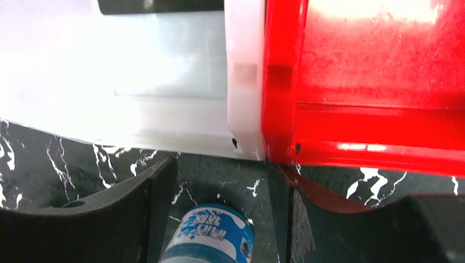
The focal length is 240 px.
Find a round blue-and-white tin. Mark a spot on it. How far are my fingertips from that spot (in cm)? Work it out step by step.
Where the fingertips would meet: at (220, 162), depth ≈ 14.9 cm
Round blue-and-white tin: at (212, 239), depth ≈ 16.3 cm
Forward = object depth - fingertip depth = 16.3 - 14.9 = 1.4 cm
Right of the fingertips ≈ -0.6 cm
Down from the fingertips ≈ 5.5 cm
Total distance = √(forward² + right² + down²) = √(1.4² + (-0.6)² + 5.5²) = 5.7 cm
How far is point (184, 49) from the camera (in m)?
0.146
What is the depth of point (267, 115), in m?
0.107
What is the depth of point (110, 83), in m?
0.167
